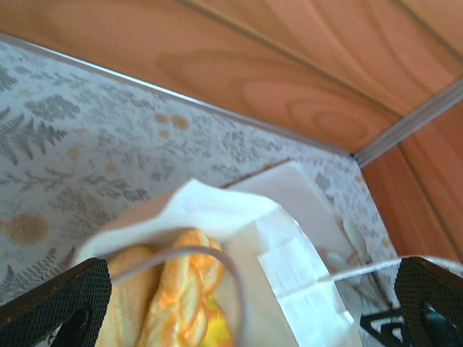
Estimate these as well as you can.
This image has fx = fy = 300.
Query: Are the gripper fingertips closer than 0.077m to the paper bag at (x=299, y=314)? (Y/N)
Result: N
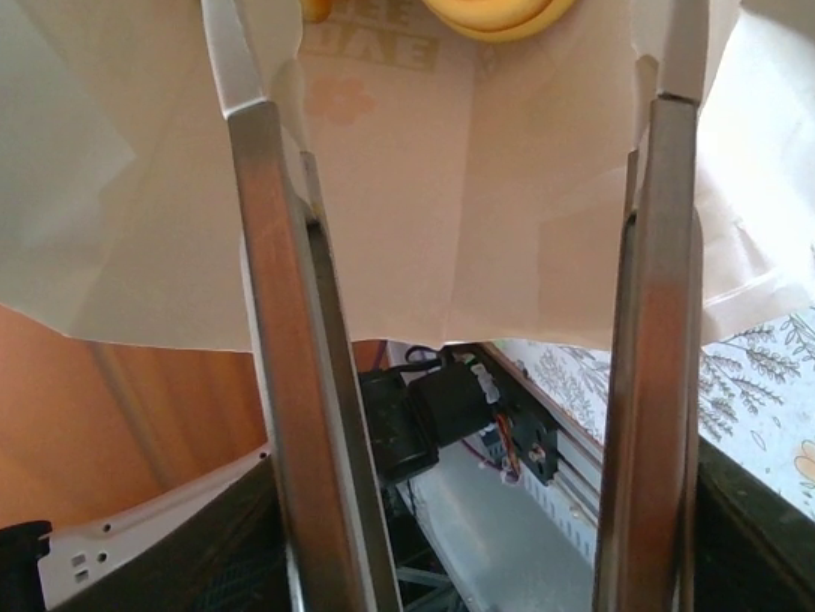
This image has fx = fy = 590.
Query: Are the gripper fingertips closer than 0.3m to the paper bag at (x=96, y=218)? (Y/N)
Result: Y
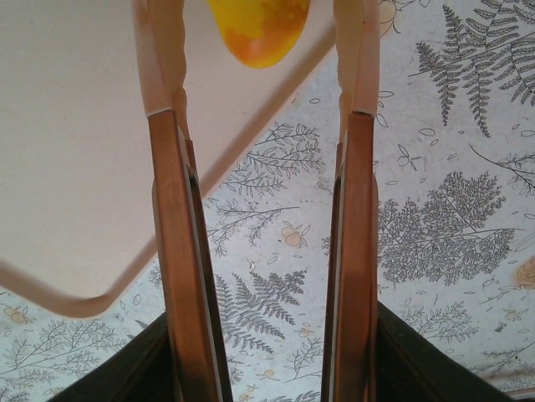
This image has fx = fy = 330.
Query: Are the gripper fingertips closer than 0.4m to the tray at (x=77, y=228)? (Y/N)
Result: Y
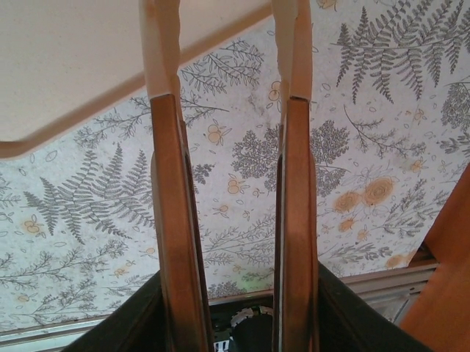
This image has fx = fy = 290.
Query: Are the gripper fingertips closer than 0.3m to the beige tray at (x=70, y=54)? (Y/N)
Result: Y
